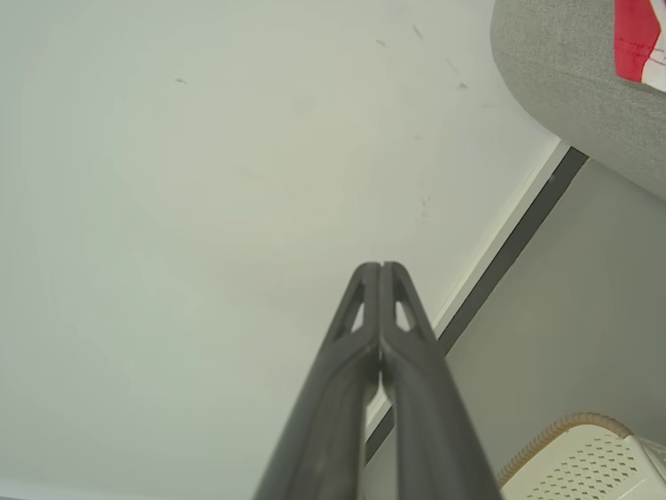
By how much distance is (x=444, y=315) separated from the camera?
0.804m

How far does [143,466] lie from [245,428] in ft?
0.828

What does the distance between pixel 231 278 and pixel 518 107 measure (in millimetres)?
528

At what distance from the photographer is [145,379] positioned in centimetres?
85.4

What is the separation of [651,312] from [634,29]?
1.393ft

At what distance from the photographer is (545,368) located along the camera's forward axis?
62.5 centimetres

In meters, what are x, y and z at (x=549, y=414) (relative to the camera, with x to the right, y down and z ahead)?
(0.320, 0.245, 0.592)

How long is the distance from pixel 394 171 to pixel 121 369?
619 millimetres

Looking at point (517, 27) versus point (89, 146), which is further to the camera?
point (89, 146)

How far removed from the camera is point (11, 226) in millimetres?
675

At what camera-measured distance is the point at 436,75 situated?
1.906ft

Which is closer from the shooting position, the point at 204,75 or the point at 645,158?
the point at 645,158

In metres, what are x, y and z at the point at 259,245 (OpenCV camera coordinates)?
(-0.118, -0.008, 0.711)

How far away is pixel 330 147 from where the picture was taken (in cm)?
63.0

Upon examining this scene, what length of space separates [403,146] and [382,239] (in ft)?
0.520

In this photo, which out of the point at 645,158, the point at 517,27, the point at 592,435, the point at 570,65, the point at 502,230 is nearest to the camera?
the point at 645,158

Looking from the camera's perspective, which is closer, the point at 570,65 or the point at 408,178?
the point at 570,65

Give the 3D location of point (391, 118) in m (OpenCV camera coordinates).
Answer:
(0.082, -0.188, 0.609)

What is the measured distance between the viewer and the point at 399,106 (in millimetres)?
601

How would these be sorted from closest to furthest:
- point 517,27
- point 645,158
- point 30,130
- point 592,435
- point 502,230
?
1. point 645,158
2. point 517,27
3. point 592,435
4. point 30,130
5. point 502,230

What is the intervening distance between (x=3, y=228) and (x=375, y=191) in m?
0.541

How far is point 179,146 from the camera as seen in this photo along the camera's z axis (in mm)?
625

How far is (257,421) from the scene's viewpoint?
941 mm
